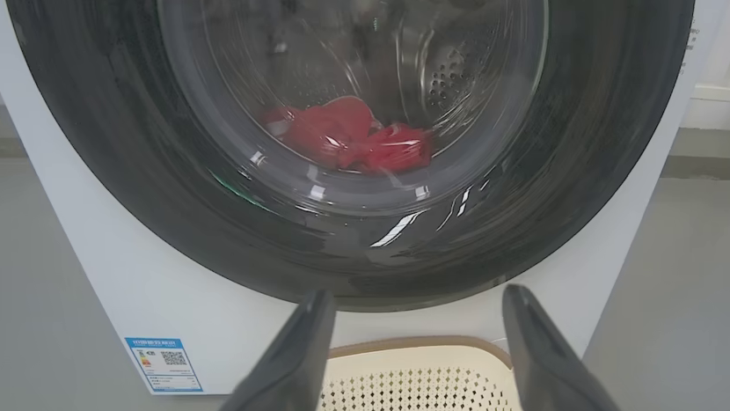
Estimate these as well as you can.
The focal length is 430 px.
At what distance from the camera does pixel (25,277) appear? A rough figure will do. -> 77 cm
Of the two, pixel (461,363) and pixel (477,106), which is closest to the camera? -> Pixel (477,106)
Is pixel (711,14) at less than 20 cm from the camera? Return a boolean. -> False
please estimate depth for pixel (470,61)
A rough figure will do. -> 38 cm
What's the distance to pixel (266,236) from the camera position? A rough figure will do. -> 39 cm
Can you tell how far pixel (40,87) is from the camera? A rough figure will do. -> 34 cm
